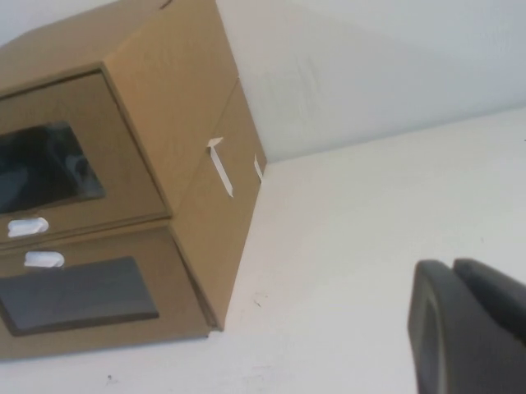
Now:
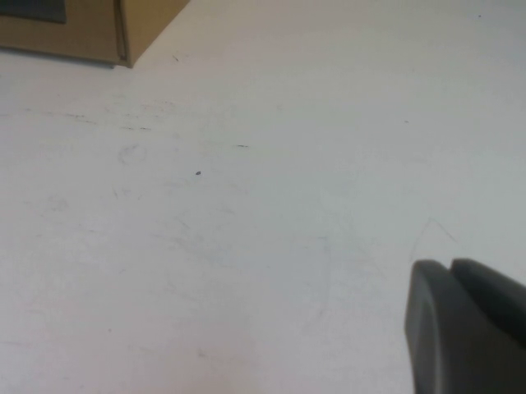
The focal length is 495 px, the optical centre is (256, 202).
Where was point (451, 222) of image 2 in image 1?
out of view
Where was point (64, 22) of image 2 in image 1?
[157, 316]
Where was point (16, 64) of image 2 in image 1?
[127, 361]
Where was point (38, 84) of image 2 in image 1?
[151, 381]
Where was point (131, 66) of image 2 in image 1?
[222, 329]
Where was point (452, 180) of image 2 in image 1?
out of view
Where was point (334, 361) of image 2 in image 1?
out of view
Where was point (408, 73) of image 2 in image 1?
[478, 246]
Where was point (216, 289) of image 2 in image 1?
out of view
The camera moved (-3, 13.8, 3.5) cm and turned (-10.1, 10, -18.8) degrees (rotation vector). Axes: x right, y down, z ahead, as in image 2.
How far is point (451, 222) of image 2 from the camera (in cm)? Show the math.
Match in image 1: out of view, so can't triangulate
Depth by eye ~ 33.3 cm
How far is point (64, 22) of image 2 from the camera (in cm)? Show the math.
Match in image 1: (157, 316)
Lens distortion: small
With the camera's turn undone = (157, 316) rotated by (10.1, -10, 18.8) degrees = (48, 178)
Parallax in y = 178 - 22 = 156 px
Pixels from centre = 178 - 202 = -24 px
Depth = (focal length * move down - pixels from centre * move ahead) / parallax = (495 * 13.8 - (-24) * 3.5) / 156 = (6831 - (-84)) / 156 = 6915 / 156 = 44.3 cm
